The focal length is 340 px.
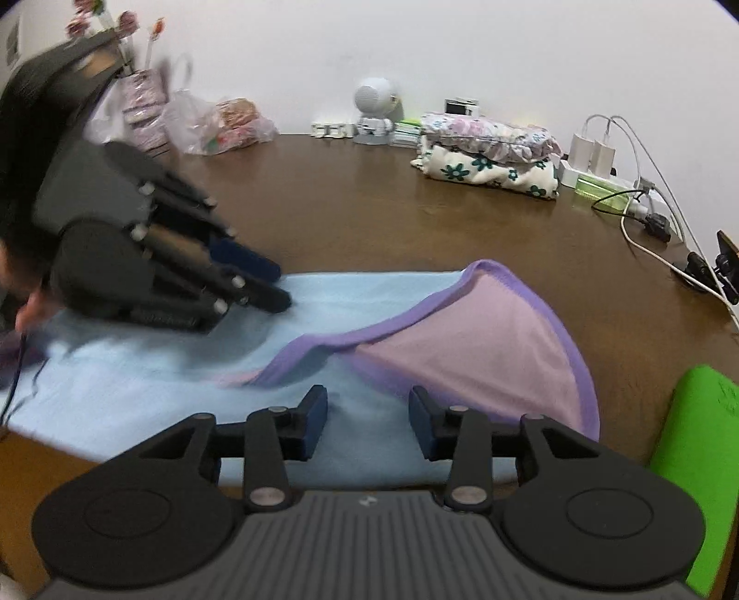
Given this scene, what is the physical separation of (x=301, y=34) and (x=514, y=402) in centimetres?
76.8

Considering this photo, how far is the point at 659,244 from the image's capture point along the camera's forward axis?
13.43 inches

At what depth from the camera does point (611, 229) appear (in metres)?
0.359

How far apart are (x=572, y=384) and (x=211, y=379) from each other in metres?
0.198

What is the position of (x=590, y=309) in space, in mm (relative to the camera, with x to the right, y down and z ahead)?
(176, -4, 236)

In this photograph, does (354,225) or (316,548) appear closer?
(316,548)

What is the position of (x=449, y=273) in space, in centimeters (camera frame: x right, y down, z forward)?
(5.7, -3.0, 24.5)

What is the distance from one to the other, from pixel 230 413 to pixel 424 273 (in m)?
0.165

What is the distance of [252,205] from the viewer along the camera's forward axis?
0.367 meters

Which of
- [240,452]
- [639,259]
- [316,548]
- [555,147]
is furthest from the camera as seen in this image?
[555,147]

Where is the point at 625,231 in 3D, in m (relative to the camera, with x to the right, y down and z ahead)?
(0.337, -0.111, 0.357)

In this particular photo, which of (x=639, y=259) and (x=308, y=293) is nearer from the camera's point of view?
(x=308, y=293)

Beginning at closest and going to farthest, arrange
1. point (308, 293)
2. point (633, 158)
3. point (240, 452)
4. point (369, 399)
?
point (240, 452), point (369, 399), point (308, 293), point (633, 158)

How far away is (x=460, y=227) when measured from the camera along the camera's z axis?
1.071ft

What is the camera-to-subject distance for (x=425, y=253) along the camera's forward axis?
0.288 metres

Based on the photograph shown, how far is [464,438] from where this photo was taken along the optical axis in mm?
80

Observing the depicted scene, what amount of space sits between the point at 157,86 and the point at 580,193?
1.022 metres

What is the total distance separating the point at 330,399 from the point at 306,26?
2.447ft

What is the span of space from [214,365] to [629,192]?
1.875 feet

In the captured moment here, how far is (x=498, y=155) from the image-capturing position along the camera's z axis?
374 mm

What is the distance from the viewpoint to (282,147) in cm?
58.0

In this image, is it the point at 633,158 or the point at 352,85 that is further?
the point at 352,85

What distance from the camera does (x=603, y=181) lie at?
41.7cm
